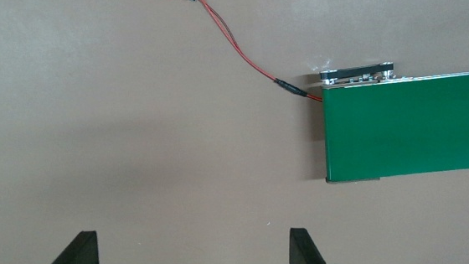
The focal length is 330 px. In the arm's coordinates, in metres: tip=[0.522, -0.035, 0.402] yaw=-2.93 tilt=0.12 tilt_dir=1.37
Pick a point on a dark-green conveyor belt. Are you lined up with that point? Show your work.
Dark-green conveyor belt: at (403, 128)
Spot straight below the gripper: (221, 103)
Error right in the picture ≈ 0.281 m
Error up in the picture ≈ -0.032 m
Picture right, in the arm's axes = (cos(yaw), sin(yaw)) = (cos(-2.93), sin(-2.93)) = (-0.978, -0.210)
Picture up, in the arm's axes = (-sin(yaw), cos(yaw)) = (0.210, -0.978)
Move = error right × picture right + error up × picture up = 0.281 × (-0.978, -0.210) + (-0.032) × (0.210, -0.978) = (-0.282, -0.028) m
New position = tip + move = (0.522, -0.035) + (-0.282, -0.028) = (0.240, -0.063) m
Length of the move = √((-0.282)² + (-0.028)²) = 0.283 m
Lined up (within 0.02 m)? 0.283 ≥ 0.02, so no
